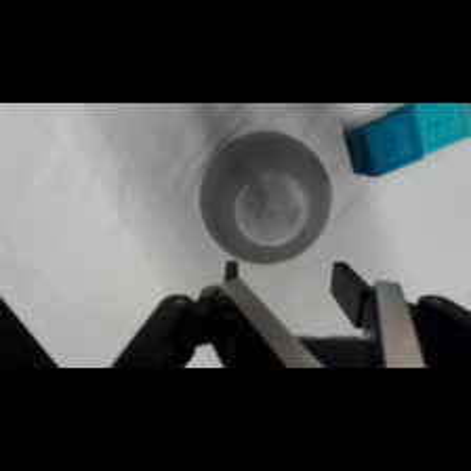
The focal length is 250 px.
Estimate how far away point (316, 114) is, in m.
0.319
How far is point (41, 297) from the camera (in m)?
0.384
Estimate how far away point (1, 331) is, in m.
0.393
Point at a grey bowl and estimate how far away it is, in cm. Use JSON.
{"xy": [265, 196], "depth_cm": 28.3}
